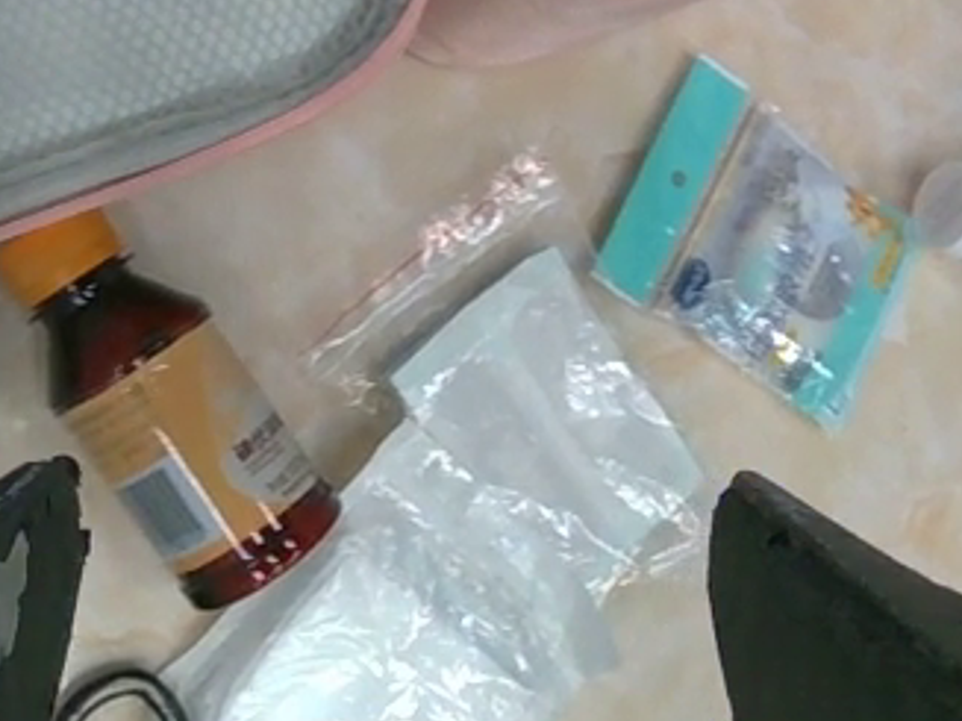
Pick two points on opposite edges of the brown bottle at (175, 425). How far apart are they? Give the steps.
Real size ≈ 9.7 cm
Edges: (39, 228), (278, 574)
Size in pixels = sqrt((278 - 39)^2 + (574 - 228)^2) = 421 px
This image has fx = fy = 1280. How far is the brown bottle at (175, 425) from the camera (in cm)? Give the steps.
Depth = focal length * real size / size in pixels = 1280 * 9.7 / 421 = 29.5 cm
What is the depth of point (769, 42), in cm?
39.9
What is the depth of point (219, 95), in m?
0.28
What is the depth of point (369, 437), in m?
0.35
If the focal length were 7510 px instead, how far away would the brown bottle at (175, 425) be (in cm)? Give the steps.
Depth = focal length * real size / size in pixels = 7510 * 9.7 / 421 = 173.0 cm
